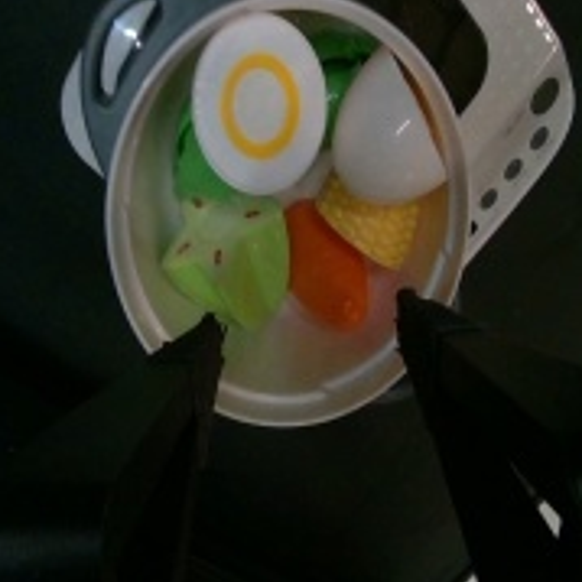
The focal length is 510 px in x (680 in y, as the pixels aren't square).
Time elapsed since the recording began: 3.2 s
> Along the viewing direction, how far away is pixel (502, 277)?
roughly 28.5 centimetres
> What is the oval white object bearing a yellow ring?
A toy egg half
> Depth to the spot located at (518, 89), please.
roughly 22.7 centimetres
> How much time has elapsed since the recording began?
The elapsed time since the recording began is 3.2 s.
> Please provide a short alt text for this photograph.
A gripper is positioned over a round container of colourful toy food against a dark background.
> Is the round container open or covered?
Open
> Measure pixel (17, 294) to pixel (34, 151), straight line.
roughly 6.4 centimetres
